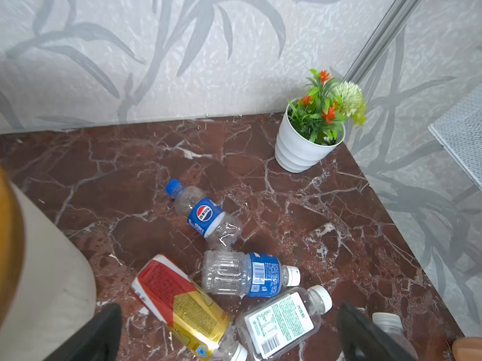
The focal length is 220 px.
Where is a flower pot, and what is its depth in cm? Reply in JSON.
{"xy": [299, 153], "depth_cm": 44.9}
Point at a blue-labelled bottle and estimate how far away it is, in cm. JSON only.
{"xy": [219, 227], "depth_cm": 36.4}
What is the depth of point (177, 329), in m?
0.286
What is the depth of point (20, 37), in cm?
34.4
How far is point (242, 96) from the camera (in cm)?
56.8
